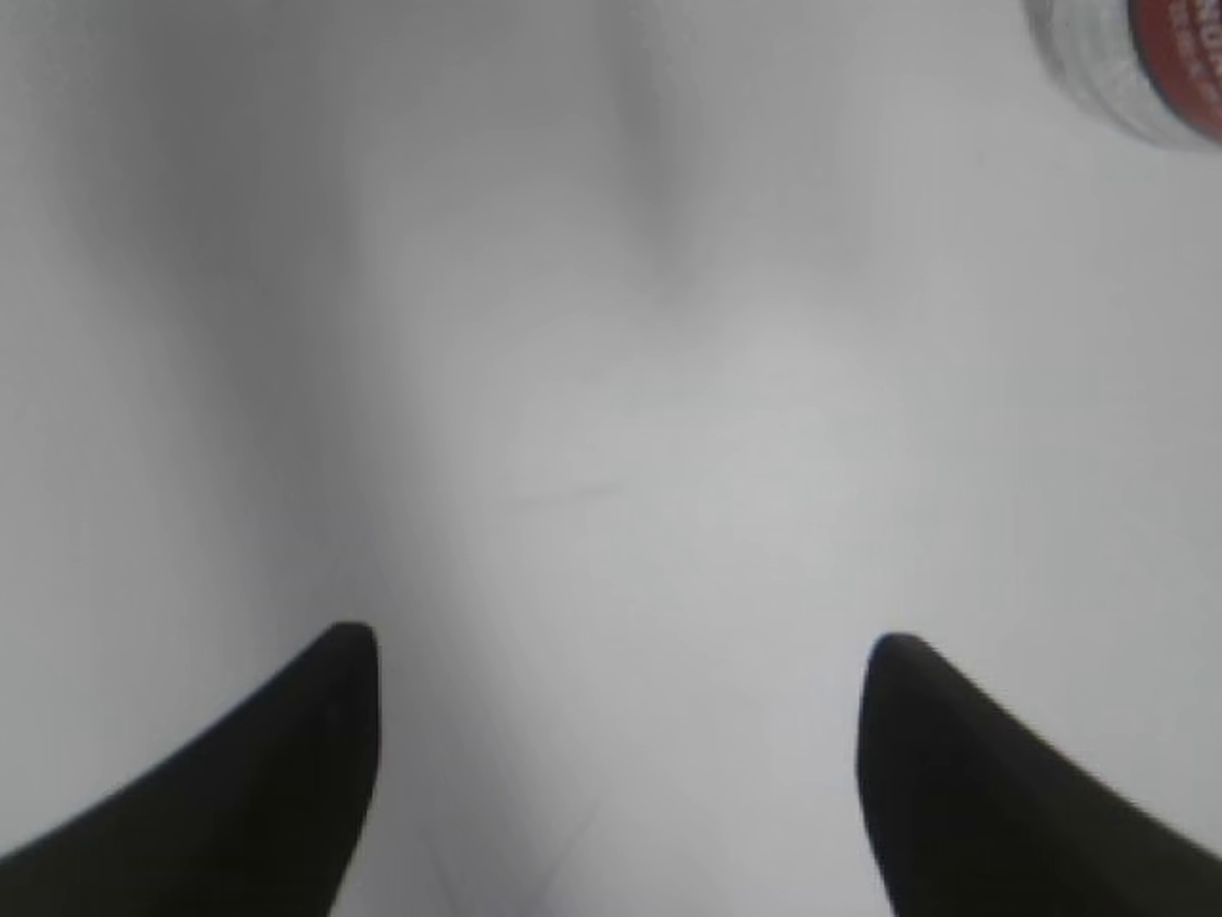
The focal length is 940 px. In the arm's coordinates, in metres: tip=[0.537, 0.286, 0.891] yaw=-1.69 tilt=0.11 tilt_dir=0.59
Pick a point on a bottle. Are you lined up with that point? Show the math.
Bottle: at (1138, 90)
Where the gripper would land: (653, 435)
Offset right in the picture ≈ 0.088 m
Offset up in the picture ≈ 0.075 m
Picture right, in the arm's axes = (cos(yaw), sin(yaw)) = (cos(-1.69), sin(-1.69)) = (-0.119, -0.993)
Picture up, in the arm's axes = (-sin(yaw), cos(yaw)) = (0.993, -0.119)
Move = offset right × picture right + offset up × picture up = 0.088 × (-0.119, -0.993) + 0.075 × (0.993, -0.119) = (0.064, -0.096) m
New position = tip + move = (0.537, 0.286) + (0.064, -0.096) = (0.601, 0.190) m
Distance to move = √(0.064² + (-0.096)²) = 0.115 m
Lined up (within 0.02 m)? 0.115 ≥ 0.02, so no
